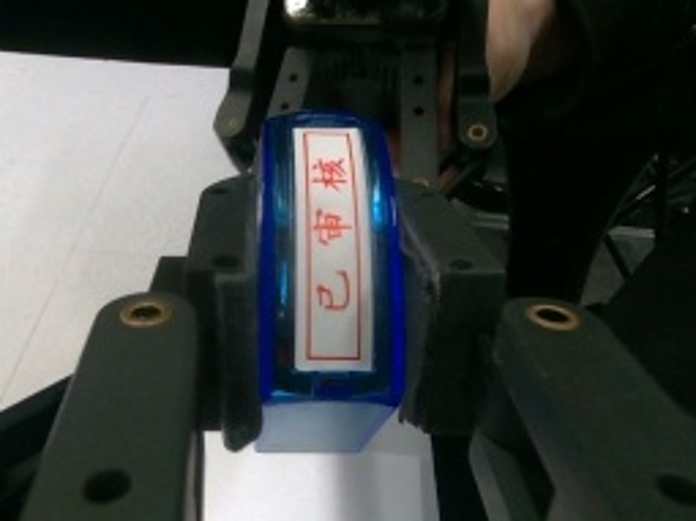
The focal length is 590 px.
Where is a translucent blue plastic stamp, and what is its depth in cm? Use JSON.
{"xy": [328, 244], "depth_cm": 9.9}
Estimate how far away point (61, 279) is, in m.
0.331
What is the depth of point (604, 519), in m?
0.053
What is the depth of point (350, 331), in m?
0.095
